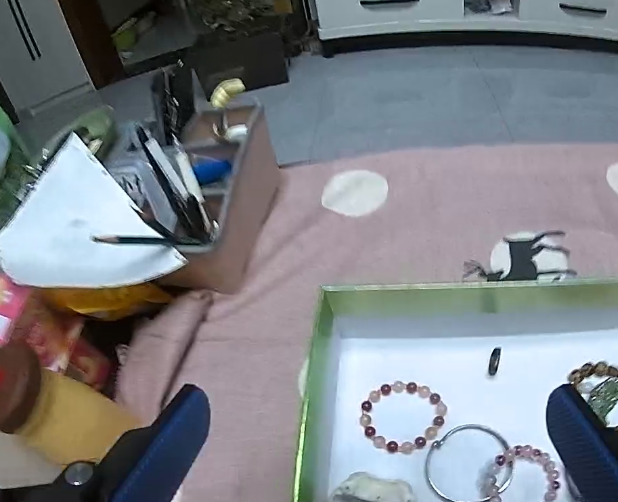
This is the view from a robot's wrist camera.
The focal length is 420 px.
Input: Is the point at (507, 72) nearer to the point the photo was taken from than the point at (355, 355)? Write 1 for yes and 0 for no.
Output: 0
Input: Say which is more distant from the camera: the point at (68, 216) or the point at (88, 46).
Output: The point at (88, 46)
Input: For this image, determine the depth of the point at (321, 226). Roughly is fine.
Output: 0.4 m
Input: Depth to the point at (478, 17), please. Roughly is fine.
Output: 1.4 m
Input: distance from camera to the point at (583, 93)? Roughly is fine.
Output: 1.2 m
Input: How far is the point at (583, 93) located from the point at (88, 46)? Roughly is fine.
Output: 2.5 m
Input: Measure the straight-line distance from the point at (507, 72) to the point at (321, 226). Roughly is fine.
Output: 1.4 m
